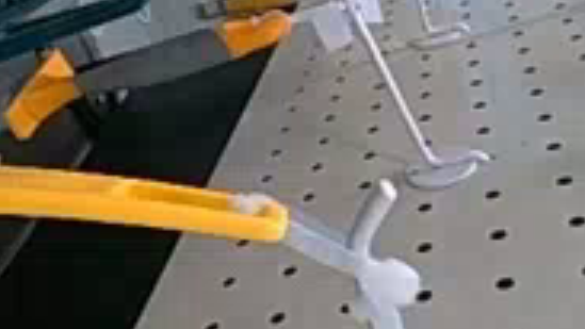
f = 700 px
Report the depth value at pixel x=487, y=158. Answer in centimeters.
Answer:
about 32.0 cm
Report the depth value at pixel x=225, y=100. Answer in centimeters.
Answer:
about 72.4 cm
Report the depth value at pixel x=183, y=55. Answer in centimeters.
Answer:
about 31.4 cm
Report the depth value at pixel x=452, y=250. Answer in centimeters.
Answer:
about 27.2 cm
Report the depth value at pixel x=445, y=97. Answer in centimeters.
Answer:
about 39.2 cm
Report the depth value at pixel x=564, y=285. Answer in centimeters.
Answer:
about 23.5 cm
